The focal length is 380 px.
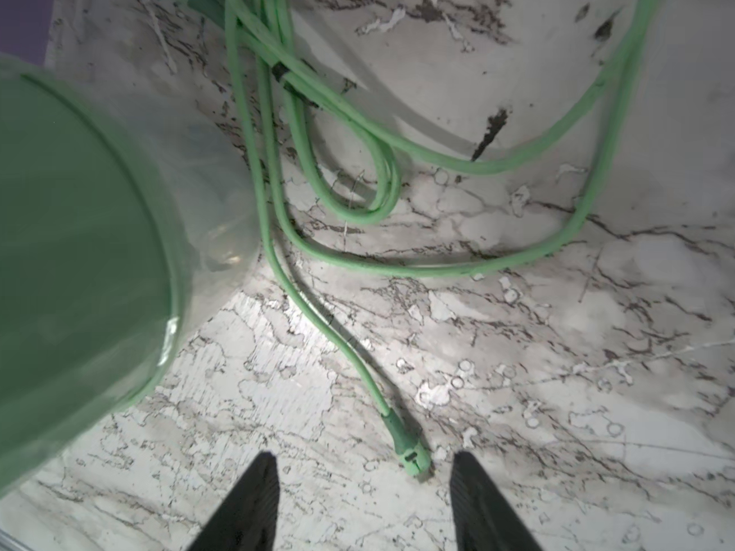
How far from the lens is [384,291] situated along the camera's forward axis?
0.490 feet

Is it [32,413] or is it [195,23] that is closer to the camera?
[32,413]

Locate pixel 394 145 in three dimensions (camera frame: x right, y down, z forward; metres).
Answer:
(0.009, -0.039, 0.121)

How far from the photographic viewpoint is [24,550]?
0.893 ft

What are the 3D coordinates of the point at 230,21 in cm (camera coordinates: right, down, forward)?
(-4.4, -7.6, 11.8)

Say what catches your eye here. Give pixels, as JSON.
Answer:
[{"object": "light green cable", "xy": [408, 454]}]

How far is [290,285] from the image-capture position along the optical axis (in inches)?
6.02

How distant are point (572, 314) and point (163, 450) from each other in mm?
211

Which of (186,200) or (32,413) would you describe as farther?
(186,200)

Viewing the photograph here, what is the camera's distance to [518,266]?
135mm

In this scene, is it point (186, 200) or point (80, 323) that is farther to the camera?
point (186, 200)

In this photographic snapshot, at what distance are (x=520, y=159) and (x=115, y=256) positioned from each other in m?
0.114

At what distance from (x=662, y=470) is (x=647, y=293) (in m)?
0.071

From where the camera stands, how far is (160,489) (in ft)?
0.715

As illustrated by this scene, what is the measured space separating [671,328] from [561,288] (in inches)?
1.51

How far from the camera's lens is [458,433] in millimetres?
163

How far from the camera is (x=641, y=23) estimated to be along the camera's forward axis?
10.5 cm

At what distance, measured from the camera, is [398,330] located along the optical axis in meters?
0.153
